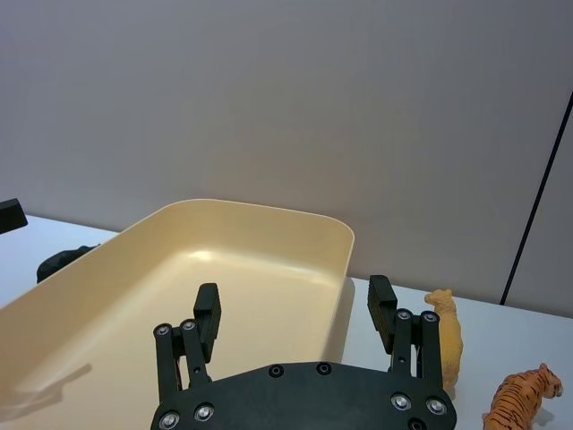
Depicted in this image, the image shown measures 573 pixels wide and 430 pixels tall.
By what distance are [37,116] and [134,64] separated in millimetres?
199

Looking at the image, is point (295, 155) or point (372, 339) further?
point (295, 155)

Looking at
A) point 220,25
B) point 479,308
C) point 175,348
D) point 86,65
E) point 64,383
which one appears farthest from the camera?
point 86,65

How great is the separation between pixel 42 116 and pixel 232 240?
328 millimetres

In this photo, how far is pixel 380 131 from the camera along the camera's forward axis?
37.0 centimetres

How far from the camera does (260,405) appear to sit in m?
0.096

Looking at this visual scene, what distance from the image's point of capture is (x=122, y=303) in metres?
0.387

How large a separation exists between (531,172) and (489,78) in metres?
0.102

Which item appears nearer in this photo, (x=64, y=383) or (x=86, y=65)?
(x=64, y=383)

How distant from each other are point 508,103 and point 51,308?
45.5 cm

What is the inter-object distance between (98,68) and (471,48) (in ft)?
1.380

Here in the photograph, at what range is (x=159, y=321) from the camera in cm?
37.8

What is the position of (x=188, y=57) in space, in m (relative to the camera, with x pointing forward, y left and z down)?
(0.396, 0.109, -0.178)

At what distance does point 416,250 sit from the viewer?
1.381 feet

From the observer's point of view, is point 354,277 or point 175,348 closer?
point 175,348

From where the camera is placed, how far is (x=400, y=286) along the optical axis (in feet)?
1.479

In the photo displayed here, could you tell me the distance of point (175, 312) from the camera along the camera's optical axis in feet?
1.286

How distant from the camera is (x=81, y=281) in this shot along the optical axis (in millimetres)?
343

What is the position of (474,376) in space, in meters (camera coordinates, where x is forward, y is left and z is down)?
(0.322, -0.175, 0.149)

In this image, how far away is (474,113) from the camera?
0.333m

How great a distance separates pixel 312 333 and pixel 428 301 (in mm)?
120

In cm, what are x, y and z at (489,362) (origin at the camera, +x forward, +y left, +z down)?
(33.7, -19.7, 14.2)

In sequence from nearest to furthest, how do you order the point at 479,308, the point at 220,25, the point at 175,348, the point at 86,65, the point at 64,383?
the point at 175,348 < the point at 64,383 < the point at 220,25 < the point at 479,308 < the point at 86,65
